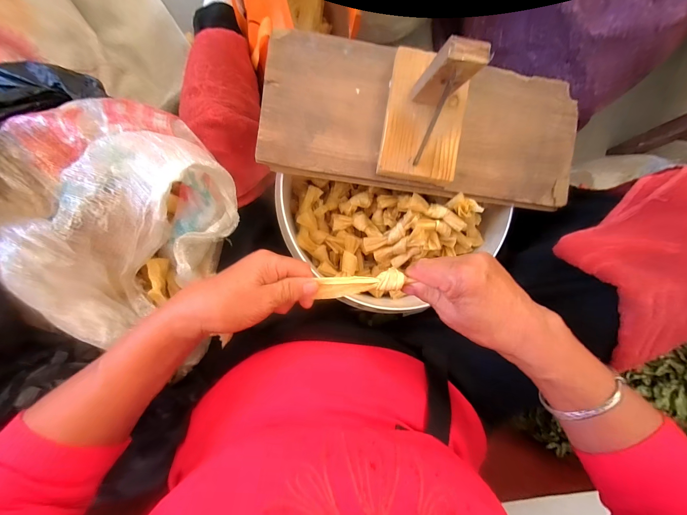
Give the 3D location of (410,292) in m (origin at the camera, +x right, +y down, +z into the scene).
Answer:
(0.066, 0.034, 0.295)

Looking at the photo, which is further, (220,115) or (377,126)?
(220,115)

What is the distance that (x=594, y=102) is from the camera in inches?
22.02

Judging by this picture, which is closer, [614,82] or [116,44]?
[614,82]

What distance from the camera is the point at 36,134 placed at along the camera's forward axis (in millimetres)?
292

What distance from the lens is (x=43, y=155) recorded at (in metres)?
0.296

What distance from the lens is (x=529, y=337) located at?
24.2cm

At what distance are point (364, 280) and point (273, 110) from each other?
0.227 m

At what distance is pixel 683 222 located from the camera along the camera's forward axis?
27.2 cm

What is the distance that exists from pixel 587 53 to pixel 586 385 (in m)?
0.538

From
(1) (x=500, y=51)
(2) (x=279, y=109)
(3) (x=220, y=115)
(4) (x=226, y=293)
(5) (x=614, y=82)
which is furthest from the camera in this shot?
(1) (x=500, y=51)

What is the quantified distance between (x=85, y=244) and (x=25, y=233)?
38 millimetres

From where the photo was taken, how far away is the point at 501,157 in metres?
0.369

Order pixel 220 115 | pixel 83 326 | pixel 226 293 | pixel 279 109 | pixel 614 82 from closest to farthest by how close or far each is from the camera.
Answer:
pixel 226 293, pixel 83 326, pixel 279 109, pixel 220 115, pixel 614 82

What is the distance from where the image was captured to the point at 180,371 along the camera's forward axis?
0.352 m

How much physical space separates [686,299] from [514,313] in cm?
16.0

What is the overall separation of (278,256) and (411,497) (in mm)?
207

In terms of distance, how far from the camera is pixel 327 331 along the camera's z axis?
1.302ft

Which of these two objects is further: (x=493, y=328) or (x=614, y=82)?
(x=614, y=82)

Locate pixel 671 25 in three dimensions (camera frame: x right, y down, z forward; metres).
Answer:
(0.481, -0.340, 0.440)

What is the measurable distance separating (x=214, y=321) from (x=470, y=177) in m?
0.326

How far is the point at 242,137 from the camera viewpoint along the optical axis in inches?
16.28

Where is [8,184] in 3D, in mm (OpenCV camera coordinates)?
(-327, -71, 295)
